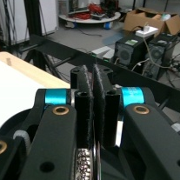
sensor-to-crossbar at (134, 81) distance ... 9 in
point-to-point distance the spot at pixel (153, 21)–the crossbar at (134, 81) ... 92 in
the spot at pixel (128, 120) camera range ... 3 in
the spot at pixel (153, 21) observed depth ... 91 in
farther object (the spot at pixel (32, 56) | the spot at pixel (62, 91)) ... the spot at pixel (32, 56)
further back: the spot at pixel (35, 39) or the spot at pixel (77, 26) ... the spot at pixel (77, 26)
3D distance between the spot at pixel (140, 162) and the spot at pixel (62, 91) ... 2 in
